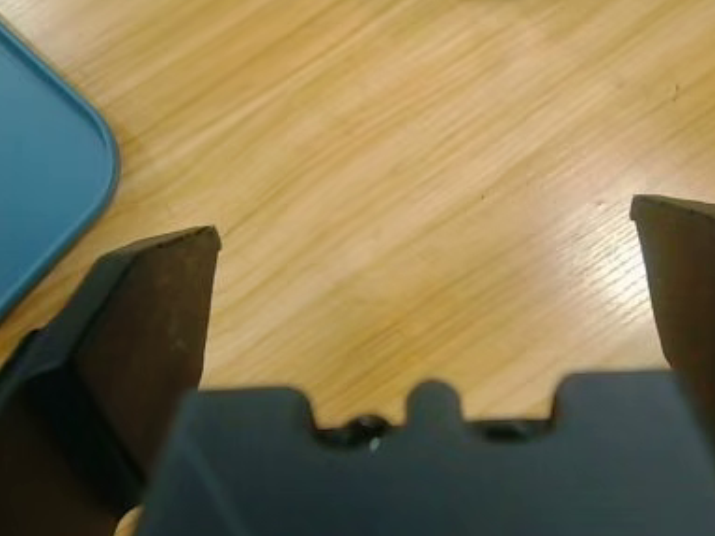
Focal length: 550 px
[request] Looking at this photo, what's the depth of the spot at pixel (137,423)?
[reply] In this image, the depth of the spot at pixel (137,423) is roughly 0.091 meters.
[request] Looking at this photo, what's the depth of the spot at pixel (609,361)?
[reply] In this image, the depth of the spot at pixel (609,361) is roughly 0.237 meters.
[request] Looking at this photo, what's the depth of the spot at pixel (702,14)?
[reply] In this image, the depth of the spot at pixel (702,14) is roughly 0.247 meters.
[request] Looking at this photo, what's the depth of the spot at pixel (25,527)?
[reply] In this image, the depth of the spot at pixel (25,527) is roughly 0.074 meters.
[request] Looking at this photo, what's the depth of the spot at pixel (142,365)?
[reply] In this image, the depth of the spot at pixel (142,365) is roughly 0.095 meters.
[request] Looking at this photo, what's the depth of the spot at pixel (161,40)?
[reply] In this image, the depth of the spot at pixel (161,40) is roughly 0.268 meters.
